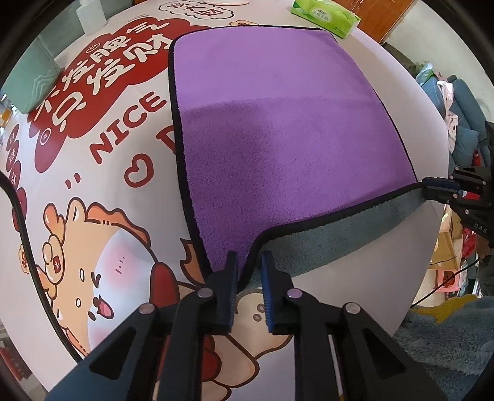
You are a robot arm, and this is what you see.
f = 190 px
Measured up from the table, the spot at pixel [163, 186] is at 0 centimetres.
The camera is 15 centimetres above the table.
